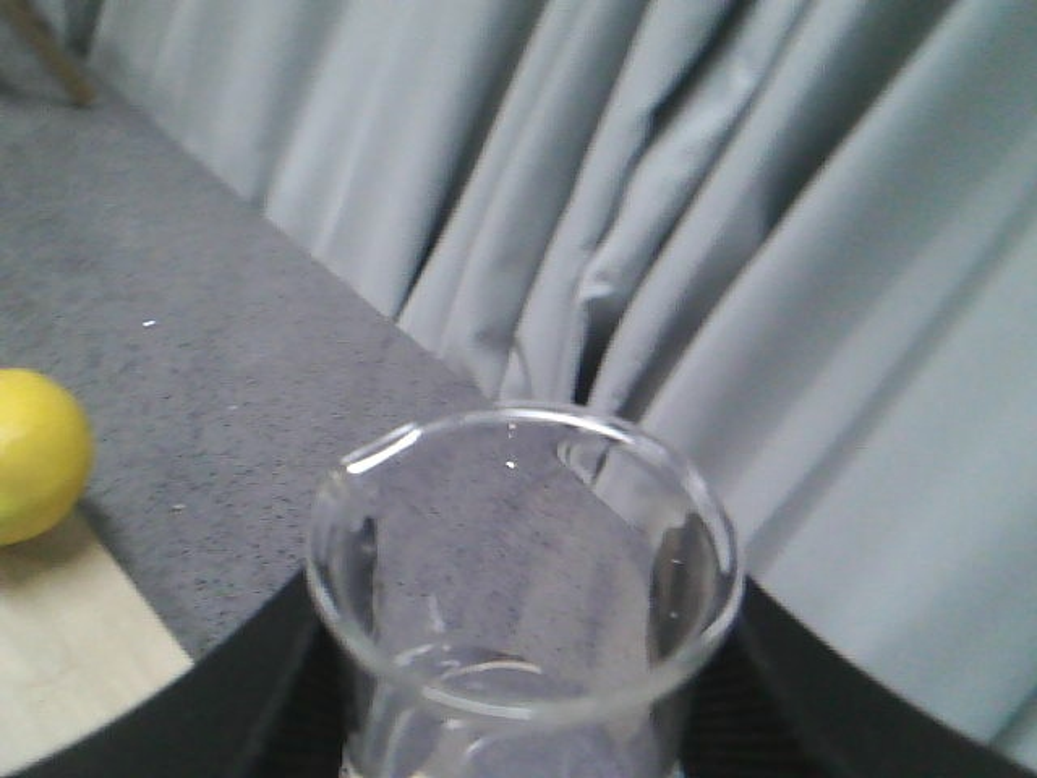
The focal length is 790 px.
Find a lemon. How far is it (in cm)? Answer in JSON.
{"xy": [44, 425], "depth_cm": 30.9}
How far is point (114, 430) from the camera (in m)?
0.44
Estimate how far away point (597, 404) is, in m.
0.57
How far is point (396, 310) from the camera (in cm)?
68.0
